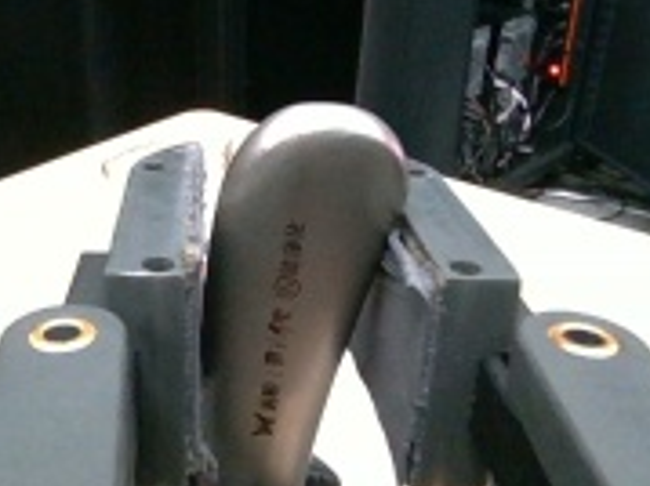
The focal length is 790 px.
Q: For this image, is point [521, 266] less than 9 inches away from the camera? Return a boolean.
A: False
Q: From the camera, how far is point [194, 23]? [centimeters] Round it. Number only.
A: 157
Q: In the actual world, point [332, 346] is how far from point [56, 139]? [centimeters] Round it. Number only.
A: 149
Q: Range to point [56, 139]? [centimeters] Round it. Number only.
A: 147
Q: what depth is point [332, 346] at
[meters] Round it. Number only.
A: 0.09
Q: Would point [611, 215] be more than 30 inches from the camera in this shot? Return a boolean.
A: True
